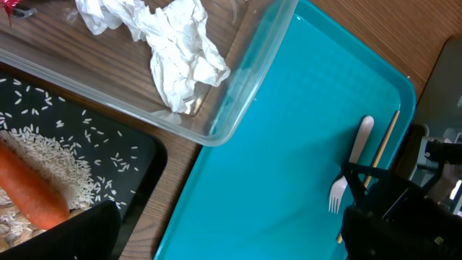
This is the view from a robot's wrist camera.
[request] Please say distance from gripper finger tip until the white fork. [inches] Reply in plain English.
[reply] It measures 13 inches.
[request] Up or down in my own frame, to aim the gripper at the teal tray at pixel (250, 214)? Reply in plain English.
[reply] It's down in the gripper's frame.
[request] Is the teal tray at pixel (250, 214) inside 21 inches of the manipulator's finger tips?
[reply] Yep.
